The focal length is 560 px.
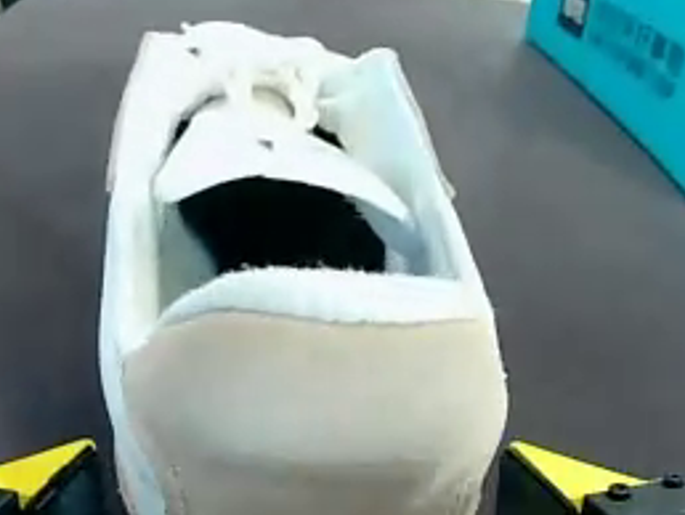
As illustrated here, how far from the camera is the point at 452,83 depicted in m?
0.452

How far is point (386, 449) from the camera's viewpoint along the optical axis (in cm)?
7.0

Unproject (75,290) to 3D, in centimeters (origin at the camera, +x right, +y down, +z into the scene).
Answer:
(-11.5, 1.5, 22.4)

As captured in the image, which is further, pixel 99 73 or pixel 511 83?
pixel 511 83

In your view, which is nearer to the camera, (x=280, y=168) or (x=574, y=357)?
(x=280, y=168)

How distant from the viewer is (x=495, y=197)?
0.315m

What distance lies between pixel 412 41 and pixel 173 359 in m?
0.531

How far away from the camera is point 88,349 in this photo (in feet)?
0.657

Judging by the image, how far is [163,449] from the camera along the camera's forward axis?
2.74 inches

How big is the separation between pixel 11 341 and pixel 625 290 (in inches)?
11.27

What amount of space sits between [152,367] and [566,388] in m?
0.186

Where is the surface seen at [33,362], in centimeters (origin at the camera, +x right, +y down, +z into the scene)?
(-11.9, 4.1, 19.1)

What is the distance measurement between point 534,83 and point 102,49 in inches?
15.96

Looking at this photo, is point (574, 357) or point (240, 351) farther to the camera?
point (574, 357)

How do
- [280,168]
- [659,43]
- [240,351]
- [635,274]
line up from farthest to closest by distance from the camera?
1. [659,43]
2. [635,274]
3. [280,168]
4. [240,351]

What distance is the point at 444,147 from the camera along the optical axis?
35.8cm

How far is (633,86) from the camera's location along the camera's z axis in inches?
15.98

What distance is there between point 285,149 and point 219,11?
0.521 m

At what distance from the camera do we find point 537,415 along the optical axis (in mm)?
199

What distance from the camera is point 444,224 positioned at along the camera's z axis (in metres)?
0.133

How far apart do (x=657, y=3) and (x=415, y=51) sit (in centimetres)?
23.4

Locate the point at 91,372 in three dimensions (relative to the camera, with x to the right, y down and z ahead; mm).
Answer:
(-93, 44, 192)

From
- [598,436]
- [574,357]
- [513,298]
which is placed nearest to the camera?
[598,436]
